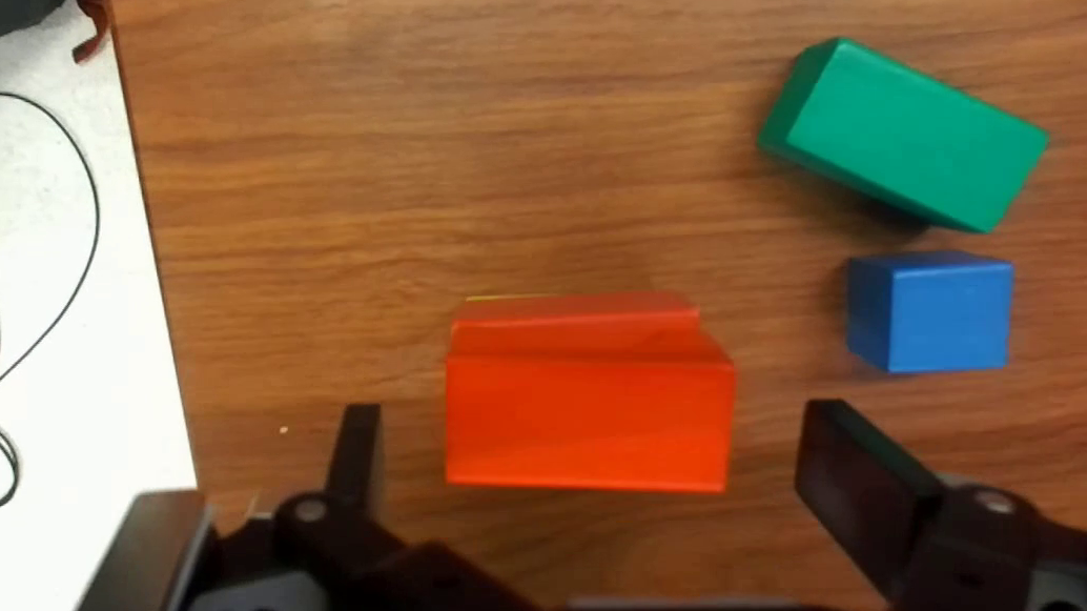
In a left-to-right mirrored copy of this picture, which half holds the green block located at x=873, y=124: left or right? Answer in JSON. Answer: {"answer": "left"}
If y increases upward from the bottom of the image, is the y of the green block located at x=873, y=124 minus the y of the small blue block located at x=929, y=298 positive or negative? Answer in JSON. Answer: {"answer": "positive"}
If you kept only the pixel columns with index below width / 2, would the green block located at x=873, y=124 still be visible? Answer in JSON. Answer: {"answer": "no"}
